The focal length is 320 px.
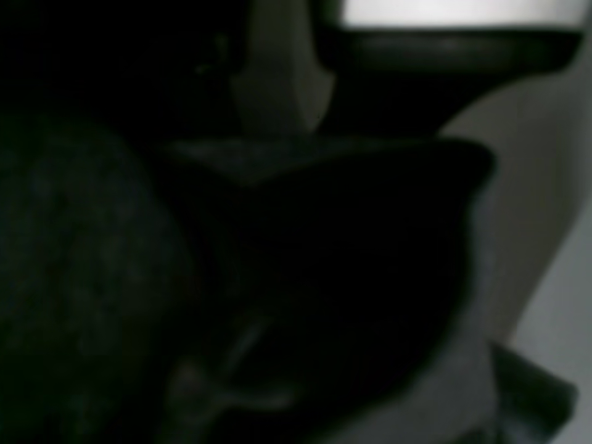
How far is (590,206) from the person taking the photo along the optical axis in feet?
0.43

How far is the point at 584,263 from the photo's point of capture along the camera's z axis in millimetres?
131

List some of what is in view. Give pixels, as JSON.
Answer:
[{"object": "cloth", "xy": [39, 258]}]

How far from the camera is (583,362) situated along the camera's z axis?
13.5cm

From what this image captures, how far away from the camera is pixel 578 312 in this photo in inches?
5.21

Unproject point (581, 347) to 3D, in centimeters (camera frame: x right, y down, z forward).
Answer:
(11.1, 4.9, 13.4)

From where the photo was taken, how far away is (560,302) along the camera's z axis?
0.438 feet

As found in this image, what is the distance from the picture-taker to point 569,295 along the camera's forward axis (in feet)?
0.43

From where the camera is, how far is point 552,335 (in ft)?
0.44

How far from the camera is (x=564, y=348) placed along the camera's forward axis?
13.4 cm
